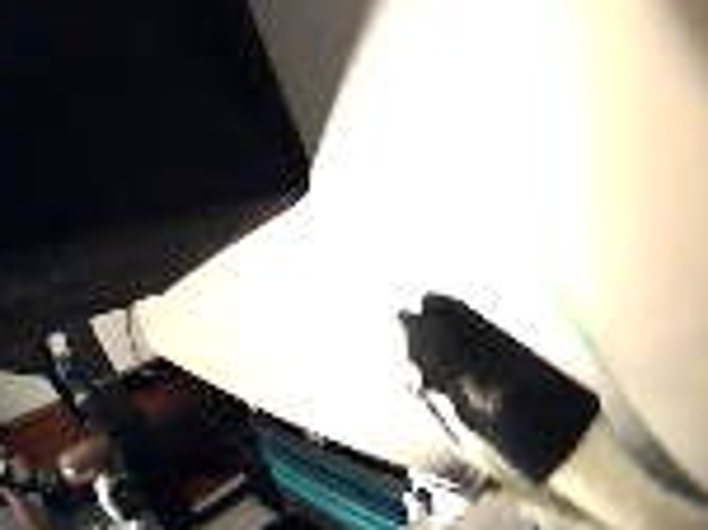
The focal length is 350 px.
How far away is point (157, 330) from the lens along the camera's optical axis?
1.304 ft

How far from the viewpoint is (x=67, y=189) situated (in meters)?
0.085

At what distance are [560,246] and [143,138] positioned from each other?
138 mm

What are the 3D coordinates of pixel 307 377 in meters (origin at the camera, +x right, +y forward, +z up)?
(-0.028, 0.204, -0.066)

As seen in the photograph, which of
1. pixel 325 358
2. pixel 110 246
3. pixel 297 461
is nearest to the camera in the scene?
pixel 110 246

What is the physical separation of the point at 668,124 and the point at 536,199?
4.3 cm

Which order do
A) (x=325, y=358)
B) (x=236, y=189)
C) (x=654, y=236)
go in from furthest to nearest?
(x=325, y=358)
(x=236, y=189)
(x=654, y=236)

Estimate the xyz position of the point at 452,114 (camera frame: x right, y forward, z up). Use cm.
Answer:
(3.1, 10.4, 4.8)

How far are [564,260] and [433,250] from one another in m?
0.046

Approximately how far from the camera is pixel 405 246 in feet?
0.432

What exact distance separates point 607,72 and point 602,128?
0.051ft

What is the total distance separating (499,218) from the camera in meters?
0.104

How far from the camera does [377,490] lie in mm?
272

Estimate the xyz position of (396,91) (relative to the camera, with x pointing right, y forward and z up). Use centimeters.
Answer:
(1.4, 11.5, 6.1)

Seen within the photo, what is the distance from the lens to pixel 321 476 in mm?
330

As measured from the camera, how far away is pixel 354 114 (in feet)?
0.426

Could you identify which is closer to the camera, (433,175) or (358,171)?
(433,175)

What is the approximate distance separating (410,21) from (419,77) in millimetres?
21

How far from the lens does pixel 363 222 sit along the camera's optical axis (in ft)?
0.466

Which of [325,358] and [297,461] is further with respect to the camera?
[297,461]

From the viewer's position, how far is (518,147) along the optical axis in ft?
0.308

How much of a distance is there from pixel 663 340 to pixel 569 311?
3.1cm

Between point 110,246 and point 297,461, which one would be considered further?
point 297,461
